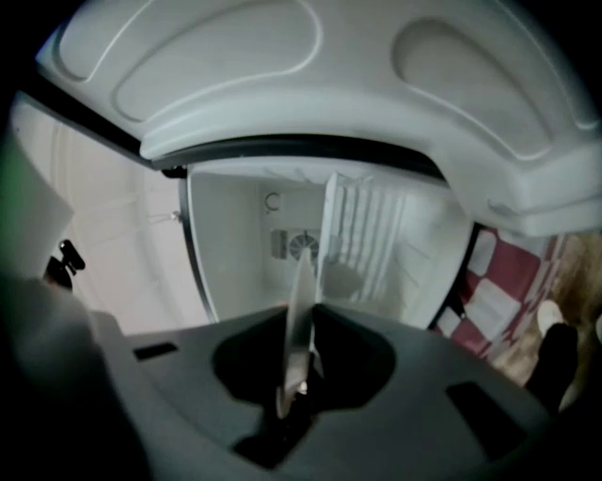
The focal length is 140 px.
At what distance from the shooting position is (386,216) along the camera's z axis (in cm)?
33.9

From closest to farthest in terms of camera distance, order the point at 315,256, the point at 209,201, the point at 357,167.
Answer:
1. the point at 357,167
2. the point at 209,201
3. the point at 315,256

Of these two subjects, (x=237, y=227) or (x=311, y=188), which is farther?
(x=311, y=188)

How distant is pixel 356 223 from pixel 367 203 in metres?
0.057

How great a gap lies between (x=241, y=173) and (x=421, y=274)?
368mm

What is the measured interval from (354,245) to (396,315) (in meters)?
0.211

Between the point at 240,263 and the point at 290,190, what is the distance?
21.5 cm

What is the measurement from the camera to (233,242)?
276 mm

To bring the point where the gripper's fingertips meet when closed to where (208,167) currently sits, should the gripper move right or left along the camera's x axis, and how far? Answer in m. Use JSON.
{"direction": "left", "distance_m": 0.113}

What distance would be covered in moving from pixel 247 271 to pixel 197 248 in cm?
17.4

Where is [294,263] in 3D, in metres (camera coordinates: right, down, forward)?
(-0.026, 0.073, 0.408)

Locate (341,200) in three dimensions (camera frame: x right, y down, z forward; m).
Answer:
(0.096, -0.096, 0.344)

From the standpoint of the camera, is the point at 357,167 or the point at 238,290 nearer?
the point at 357,167

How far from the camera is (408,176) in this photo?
12.7 cm

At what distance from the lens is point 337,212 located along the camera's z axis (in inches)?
14.00

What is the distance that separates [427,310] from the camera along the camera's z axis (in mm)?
198

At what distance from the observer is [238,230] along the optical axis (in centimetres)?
28.7

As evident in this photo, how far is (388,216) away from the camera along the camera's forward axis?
33.8 cm

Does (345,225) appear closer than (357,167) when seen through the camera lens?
No

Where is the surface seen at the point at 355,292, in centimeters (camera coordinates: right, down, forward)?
(16.5, 17.4, 42.3)

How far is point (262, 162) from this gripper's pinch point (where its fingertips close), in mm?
145

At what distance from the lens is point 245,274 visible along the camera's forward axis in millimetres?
338

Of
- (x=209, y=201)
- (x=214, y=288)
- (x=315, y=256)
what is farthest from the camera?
(x=315, y=256)

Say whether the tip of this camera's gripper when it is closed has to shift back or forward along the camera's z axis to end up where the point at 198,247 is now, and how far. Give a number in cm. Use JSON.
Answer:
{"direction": "forward", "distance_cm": 8.2}

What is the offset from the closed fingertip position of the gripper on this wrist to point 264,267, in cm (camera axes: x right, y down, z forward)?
(-11.4, 3.7, 32.2)

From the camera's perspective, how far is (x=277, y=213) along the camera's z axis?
368mm

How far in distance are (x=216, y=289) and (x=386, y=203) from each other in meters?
0.429
